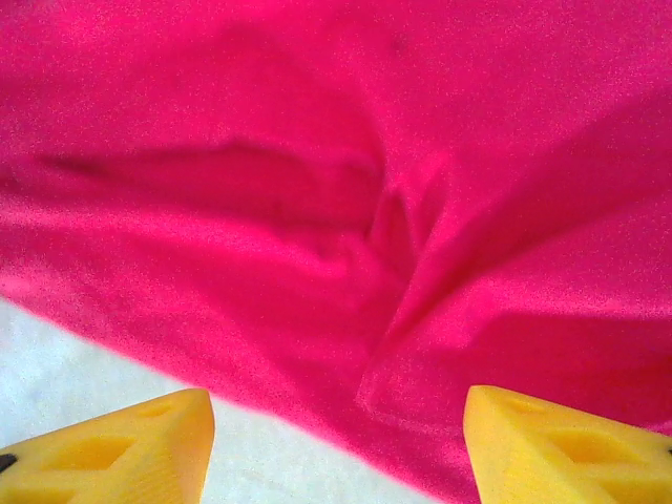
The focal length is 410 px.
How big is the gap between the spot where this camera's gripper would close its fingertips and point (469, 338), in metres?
0.100

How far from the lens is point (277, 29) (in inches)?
7.51

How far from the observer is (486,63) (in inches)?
6.59

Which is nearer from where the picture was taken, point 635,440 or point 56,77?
point 635,440

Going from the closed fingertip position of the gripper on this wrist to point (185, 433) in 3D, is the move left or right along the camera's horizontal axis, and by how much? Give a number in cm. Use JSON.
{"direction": "left", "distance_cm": 2.9}

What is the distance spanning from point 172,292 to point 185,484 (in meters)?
0.156

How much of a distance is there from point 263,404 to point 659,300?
18.0 centimetres

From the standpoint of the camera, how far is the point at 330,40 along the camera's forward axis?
0.183 m

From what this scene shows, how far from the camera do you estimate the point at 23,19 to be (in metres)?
0.251

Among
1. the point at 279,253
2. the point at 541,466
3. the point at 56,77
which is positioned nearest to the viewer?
the point at 541,466

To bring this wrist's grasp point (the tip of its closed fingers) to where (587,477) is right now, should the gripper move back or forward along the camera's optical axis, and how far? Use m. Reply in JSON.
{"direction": "back", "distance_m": 0.037}

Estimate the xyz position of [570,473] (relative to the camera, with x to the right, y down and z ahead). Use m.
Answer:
(0.033, 0.030, 0.057)

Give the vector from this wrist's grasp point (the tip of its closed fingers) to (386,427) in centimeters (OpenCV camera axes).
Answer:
(2.4, 4.6, 9.8)

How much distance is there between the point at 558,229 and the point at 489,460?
114 mm

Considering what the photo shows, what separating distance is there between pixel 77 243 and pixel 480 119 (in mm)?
230

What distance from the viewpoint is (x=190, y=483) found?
0.081 metres

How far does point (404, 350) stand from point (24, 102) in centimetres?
27.4

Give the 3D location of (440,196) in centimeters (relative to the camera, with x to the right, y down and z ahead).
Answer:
(4.5, -2.3, 16.9)

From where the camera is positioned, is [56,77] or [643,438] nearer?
[643,438]

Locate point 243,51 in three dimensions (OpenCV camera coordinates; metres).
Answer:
(-0.042, -0.097, 0.197)

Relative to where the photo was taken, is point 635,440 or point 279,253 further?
point 279,253

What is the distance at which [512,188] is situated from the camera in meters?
0.164

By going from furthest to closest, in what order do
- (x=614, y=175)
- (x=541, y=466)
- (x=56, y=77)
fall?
(x=56, y=77)
(x=614, y=175)
(x=541, y=466)

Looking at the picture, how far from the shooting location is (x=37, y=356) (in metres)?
0.276

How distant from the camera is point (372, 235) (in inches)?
7.12

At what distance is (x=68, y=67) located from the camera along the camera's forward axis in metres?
0.241

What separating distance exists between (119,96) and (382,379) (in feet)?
0.675
